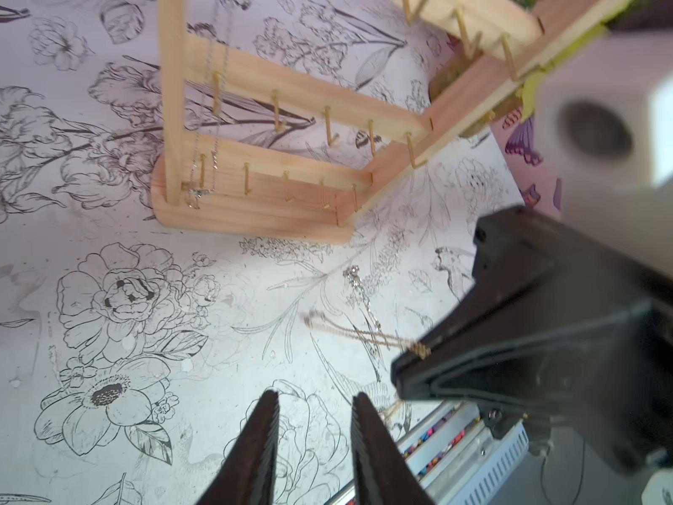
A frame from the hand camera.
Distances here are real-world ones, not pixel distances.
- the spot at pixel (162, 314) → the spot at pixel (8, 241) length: 14.1 centimeters.
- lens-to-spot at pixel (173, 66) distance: 15.6 centimeters.
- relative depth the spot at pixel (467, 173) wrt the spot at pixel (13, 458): 37.6 centimeters.
